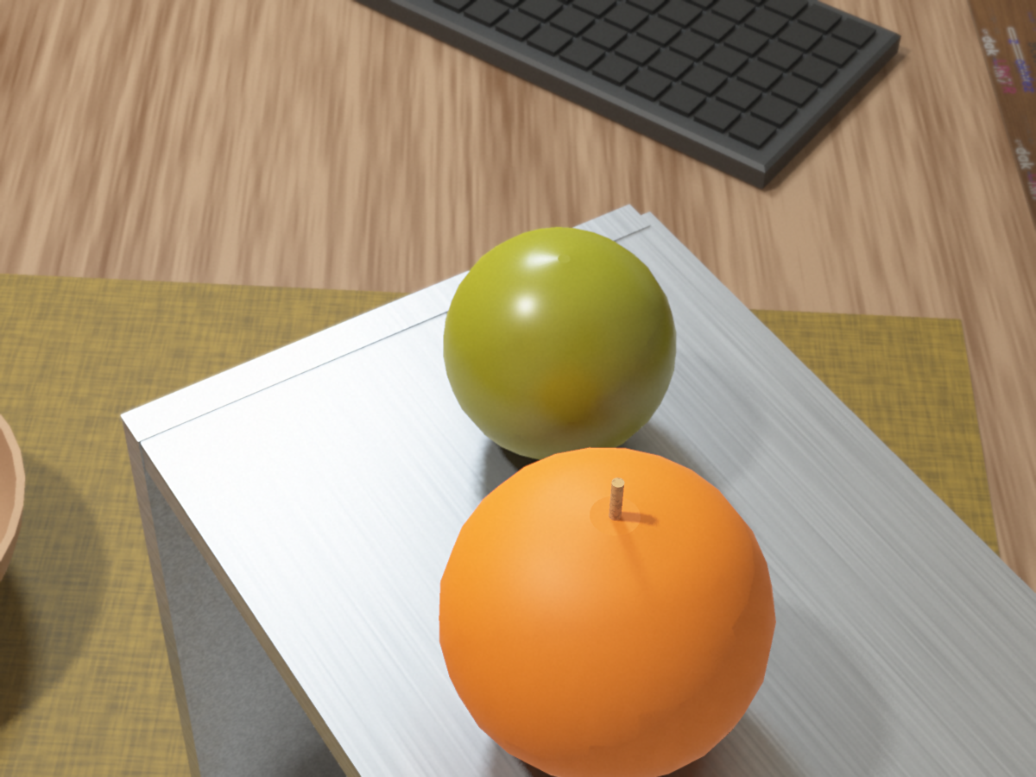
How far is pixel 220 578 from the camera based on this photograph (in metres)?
0.454

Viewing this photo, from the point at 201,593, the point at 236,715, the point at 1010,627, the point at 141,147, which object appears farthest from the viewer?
the point at 141,147

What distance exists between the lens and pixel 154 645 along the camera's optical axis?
684mm

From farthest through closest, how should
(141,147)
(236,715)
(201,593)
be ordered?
(141,147) > (236,715) > (201,593)

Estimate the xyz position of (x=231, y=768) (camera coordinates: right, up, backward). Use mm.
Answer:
(-90, -119, -594)

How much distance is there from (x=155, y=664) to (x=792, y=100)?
0.404 meters

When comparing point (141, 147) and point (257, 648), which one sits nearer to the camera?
point (257, 648)

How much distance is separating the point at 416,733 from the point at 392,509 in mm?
64

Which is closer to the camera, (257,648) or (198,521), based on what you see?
(198,521)

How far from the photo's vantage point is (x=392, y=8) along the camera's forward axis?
0.942 meters

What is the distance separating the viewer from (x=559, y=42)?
91.0 centimetres

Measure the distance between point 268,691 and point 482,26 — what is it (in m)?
0.442

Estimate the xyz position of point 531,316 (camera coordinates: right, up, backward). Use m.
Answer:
(0.003, 0.016, -0.433)

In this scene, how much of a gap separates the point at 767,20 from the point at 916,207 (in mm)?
132

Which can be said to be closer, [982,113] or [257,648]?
[257,648]

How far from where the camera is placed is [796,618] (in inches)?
17.35

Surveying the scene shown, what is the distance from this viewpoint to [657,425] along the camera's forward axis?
0.481 metres

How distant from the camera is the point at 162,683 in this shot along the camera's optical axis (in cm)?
67.3

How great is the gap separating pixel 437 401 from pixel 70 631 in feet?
0.857

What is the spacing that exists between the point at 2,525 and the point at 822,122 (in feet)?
1.393

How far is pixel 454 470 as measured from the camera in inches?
18.48

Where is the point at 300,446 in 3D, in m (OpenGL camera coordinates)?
(-0.054, -0.015, -0.474)

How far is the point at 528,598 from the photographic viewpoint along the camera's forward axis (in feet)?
1.214
